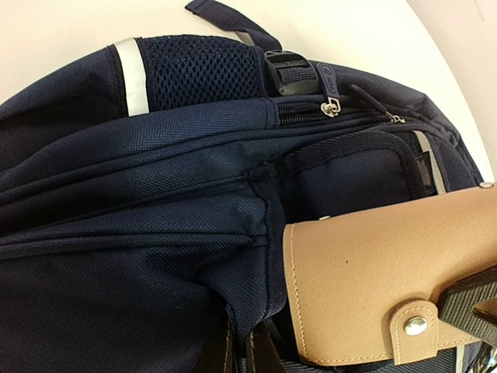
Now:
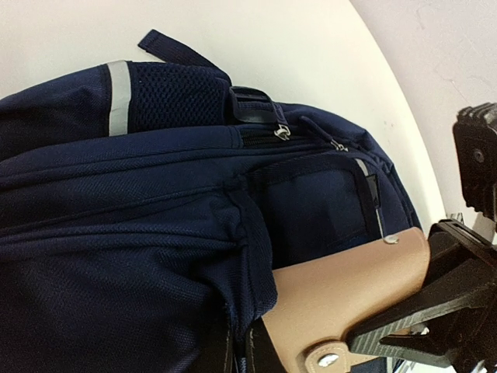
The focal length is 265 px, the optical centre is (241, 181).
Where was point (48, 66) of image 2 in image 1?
[34, 63]
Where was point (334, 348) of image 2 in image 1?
moved
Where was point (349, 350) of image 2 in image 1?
moved
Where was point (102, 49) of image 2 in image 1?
[91, 42]
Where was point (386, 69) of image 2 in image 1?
[445, 69]
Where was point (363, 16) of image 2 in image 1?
[417, 9]
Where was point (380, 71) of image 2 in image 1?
[438, 70]
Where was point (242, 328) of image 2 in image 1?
on the gripper
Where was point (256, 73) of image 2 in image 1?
hidden
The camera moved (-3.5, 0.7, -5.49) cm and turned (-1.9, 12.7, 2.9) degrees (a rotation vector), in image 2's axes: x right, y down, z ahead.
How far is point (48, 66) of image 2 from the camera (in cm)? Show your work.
In image 1: (34, 63)
Lens distortion: too large to triangulate
Estimated depth ≈ 15.6 cm
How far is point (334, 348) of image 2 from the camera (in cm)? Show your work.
In image 1: it moved, so can't triangulate
Estimated depth ≈ 9.2 cm
